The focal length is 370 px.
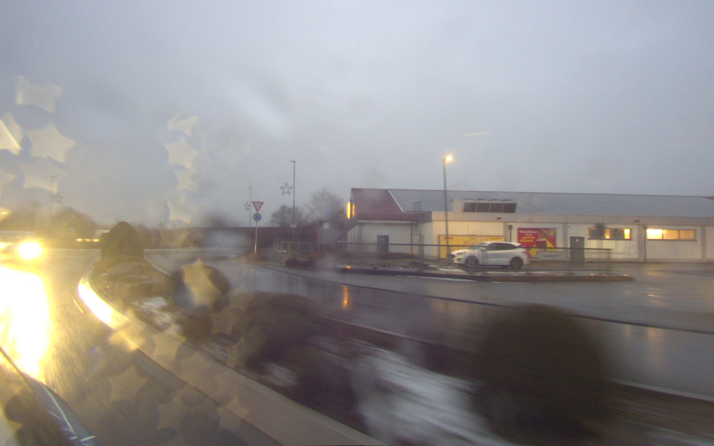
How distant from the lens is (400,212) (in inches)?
1556

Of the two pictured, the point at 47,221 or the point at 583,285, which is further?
the point at 47,221

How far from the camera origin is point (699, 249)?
107 ft

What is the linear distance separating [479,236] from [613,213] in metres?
12.0

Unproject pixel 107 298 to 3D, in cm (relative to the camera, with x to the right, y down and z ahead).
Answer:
(-512, 156, 779)

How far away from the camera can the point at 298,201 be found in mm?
34805

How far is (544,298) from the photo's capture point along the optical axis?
46.2ft

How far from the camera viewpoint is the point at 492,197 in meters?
33.0

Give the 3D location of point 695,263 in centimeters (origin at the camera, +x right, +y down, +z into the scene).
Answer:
(2967, 350, 3199)

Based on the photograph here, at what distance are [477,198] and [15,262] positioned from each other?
30.8 meters

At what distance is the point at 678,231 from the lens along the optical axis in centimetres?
3272

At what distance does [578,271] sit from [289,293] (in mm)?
25240

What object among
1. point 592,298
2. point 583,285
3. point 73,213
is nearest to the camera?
point 592,298

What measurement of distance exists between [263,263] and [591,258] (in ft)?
51.7

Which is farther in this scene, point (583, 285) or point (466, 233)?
point (466, 233)

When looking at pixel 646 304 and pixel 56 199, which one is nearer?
pixel 646 304

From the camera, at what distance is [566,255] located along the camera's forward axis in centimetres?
1449

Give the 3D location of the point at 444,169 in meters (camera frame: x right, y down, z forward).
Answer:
(5.37, -2.93, 21.49)

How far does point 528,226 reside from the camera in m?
31.9

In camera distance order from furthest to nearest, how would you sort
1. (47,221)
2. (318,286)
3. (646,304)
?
1. (47,221)
2. (318,286)
3. (646,304)

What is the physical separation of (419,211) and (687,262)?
23322 mm

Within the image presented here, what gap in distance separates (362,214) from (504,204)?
1364 cm

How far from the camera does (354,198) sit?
44.7 metres
